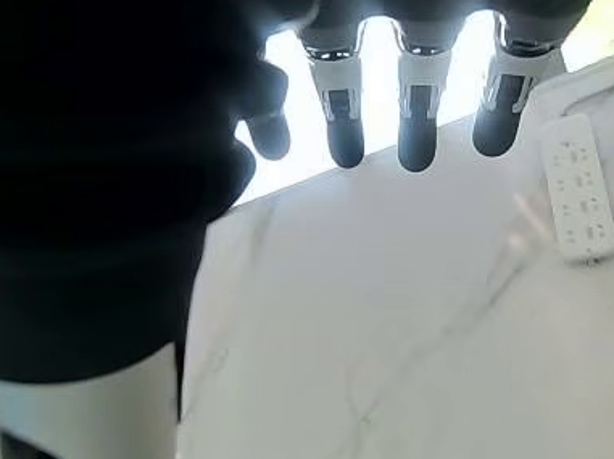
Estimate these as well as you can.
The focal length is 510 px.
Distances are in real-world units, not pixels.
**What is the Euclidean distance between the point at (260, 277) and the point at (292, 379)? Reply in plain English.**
Straight line: 0.203 m.

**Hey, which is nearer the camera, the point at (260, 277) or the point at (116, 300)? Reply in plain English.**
It's the point at (116, 300).

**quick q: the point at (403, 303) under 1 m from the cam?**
yes

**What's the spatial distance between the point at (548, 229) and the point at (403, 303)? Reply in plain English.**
Estimated: 0.247 m.

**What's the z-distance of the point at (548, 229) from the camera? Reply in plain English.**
Roughly 0.692 m.

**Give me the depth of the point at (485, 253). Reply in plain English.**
0.741 m or so.

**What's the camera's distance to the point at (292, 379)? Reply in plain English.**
That's 0.894 m.

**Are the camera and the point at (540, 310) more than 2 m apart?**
no

